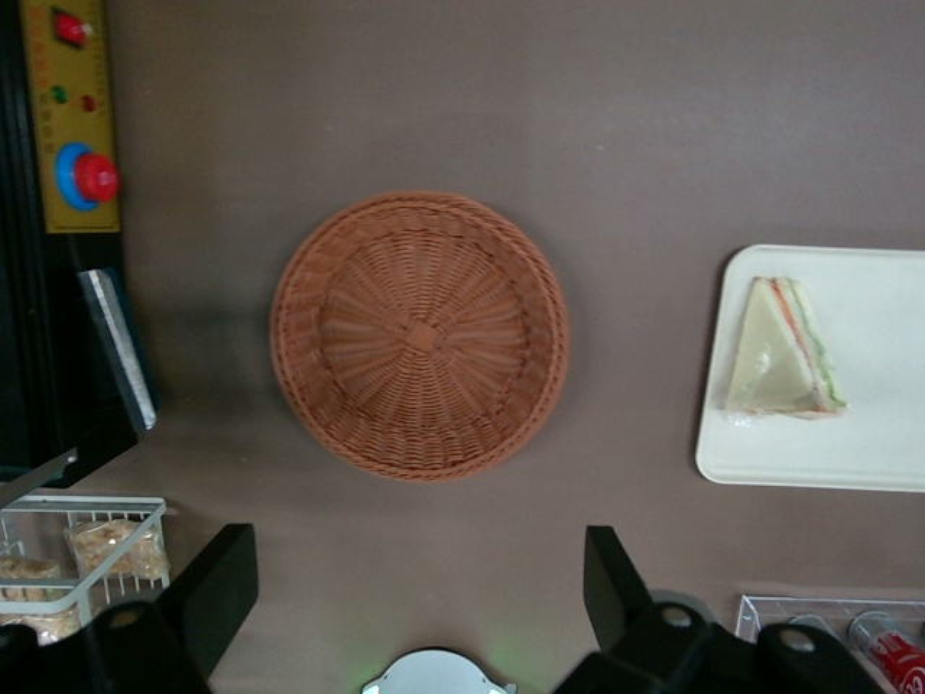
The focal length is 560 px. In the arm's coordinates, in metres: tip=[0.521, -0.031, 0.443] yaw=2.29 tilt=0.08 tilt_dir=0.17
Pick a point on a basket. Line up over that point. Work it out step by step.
Basket: pixel (418, 337)
Going straight down, the gripper lands at: (469, 309)
Error right in the image: about -0.054 m
Error up in the image: about -0.030 m
Image right, in the arm's axes = (cos(yaw), sin(yaw)) = (cos(2.29), sin(2.29)) = (-0.659, 0.752)
Image up, in the arm's axes = (-sin(yaw), cos(yaw)) = (-0.752, -0.659)
Move = error right * image right + error up * image up = -0.054 * (-0.659, 0.752) + (-0.030) * (-0.752, -0.659) = (0.058, -0.021) m
Target = tip + move = (0.521, -0.031) + (0.058, -0.021) = (0.579, -0.052) m
Length of the move = sqrt(0.058^2 + (-0.021)^2) = 0.062 m
Lined up to begin with (within 0.02 m)? 0.062 >= 0.02, so no
